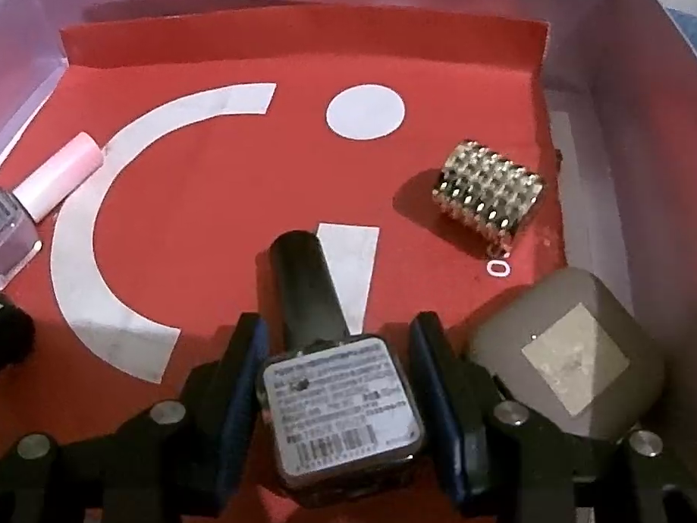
### would the studded silver cylinder seen at x=485, y=190 be more than 1 cm across
Format: JSON
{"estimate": true}

